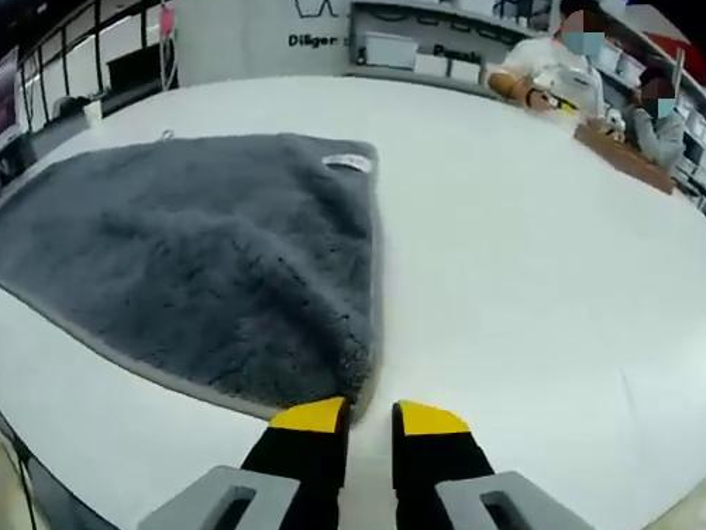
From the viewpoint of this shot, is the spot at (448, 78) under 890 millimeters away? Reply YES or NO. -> NO
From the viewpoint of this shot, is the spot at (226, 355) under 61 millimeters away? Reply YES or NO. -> NO
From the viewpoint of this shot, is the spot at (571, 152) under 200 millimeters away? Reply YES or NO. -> NO
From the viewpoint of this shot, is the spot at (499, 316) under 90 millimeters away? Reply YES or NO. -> NO
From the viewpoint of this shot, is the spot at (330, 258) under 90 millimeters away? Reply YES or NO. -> NO
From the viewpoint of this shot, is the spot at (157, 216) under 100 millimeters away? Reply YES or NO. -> NO
